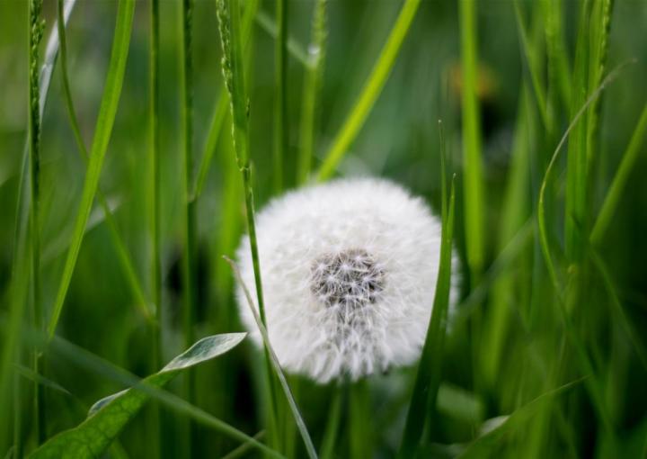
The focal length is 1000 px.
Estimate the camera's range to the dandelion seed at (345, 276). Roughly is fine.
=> 22 centimeters
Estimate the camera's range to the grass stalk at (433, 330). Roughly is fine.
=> 20 centimeters
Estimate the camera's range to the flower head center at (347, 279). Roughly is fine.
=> 22 centimeters
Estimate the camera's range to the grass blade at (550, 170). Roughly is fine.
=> 20 centimeters
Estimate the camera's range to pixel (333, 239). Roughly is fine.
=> 23 centimeters
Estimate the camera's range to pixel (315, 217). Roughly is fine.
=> 23 centimeters
